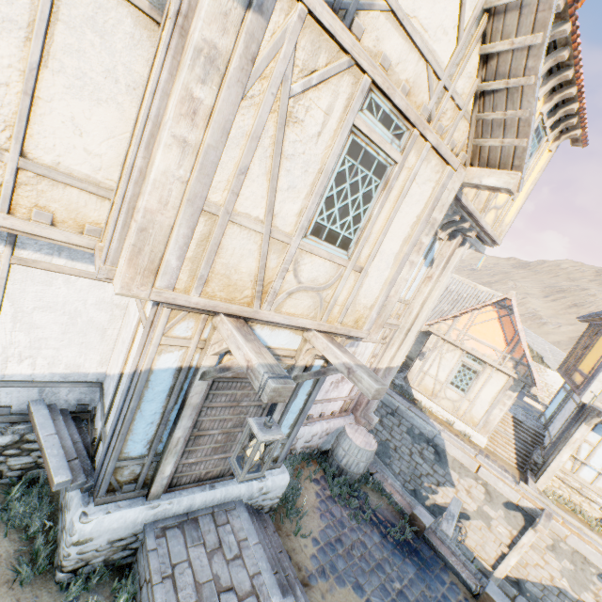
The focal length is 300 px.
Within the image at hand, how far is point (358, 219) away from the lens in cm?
390

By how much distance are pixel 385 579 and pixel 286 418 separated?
3.72 m

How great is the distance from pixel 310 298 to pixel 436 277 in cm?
505

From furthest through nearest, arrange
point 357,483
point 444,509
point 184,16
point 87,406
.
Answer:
1. point 444,509
2. point 357,483
3. point 87,406
4. point 184,16

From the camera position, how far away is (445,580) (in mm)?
6191

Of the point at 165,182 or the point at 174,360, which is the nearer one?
the point at 165,182

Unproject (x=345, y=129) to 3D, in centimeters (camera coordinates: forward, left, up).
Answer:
(321, -48, 183)

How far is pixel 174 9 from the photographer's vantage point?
7.83ft

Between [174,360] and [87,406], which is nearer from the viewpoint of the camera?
[174,360]

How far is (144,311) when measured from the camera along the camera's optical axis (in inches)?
146

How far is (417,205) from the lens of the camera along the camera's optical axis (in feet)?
14.3

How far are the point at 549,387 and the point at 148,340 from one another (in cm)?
3527

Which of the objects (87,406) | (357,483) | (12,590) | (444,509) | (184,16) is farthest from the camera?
(444,509)

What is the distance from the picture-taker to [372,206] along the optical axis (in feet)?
12.9

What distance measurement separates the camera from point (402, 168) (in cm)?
386

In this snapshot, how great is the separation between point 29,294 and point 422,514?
8.77m

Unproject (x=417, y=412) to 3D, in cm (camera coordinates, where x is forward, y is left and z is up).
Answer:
(1310, -506, -485)

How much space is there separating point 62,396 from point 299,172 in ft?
15.8

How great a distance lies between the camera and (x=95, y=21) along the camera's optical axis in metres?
2.75

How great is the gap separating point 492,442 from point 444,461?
9.72 ft

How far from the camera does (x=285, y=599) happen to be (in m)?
3.98

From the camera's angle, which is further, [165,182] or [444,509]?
[444,509]

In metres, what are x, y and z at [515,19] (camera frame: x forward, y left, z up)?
(3.61, -2.58, 3.38)
